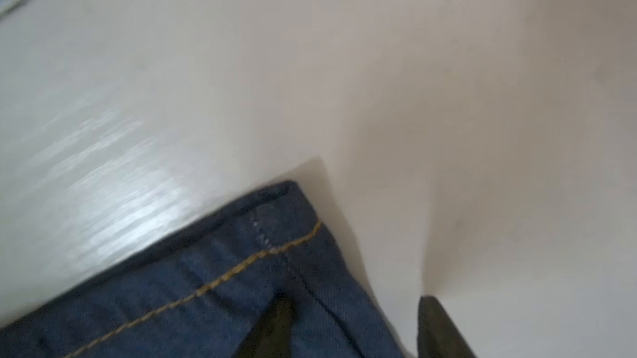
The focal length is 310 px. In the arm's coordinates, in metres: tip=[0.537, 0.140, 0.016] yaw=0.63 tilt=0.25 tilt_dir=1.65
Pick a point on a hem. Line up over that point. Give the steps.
Hem: pixel (249, 247)
Where the gripper would land: (351, 311)
Gap right in the image ≈ -0.030 m
Gap up in the image ≈ 0.024 m
Image right, in the arm's axes = (cos(yaw), sin(yaw)) = (cos(0.63), sin(0.63)) = (0.808, 0.589)
Image up, in the arm's axes = (-sin(yaw), cos(yaw)) = (-0.589, 0.808)
Move = gap right · image right + gap up · image up = -0.030 · (0.808, 0.589) + 0.024 · (-0.589, 0.808) = (-0.038, 0.002) m
Target = tip + move = (0.537, 0.140) + (-0.038, 0.002) = (0.499, 0.142) m
Distance to move = √((-0.038)² + 0.002²) = 0.038 m
Lined up already (within 0.02 m)? 0.038 ≥ 0.02, so no
